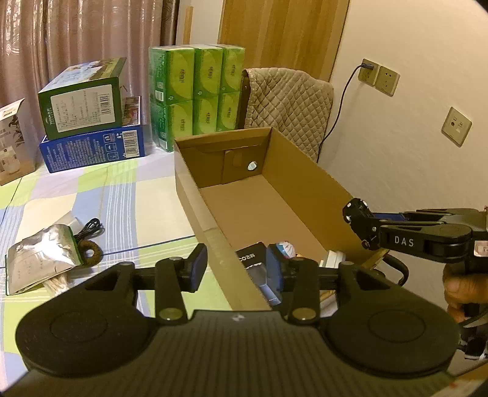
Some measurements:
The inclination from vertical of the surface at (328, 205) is 2 deg.
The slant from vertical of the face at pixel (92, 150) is 1 deg.
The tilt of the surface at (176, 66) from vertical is 3 deg.
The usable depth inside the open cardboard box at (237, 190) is 12.8 cm.
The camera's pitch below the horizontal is 43 deg.
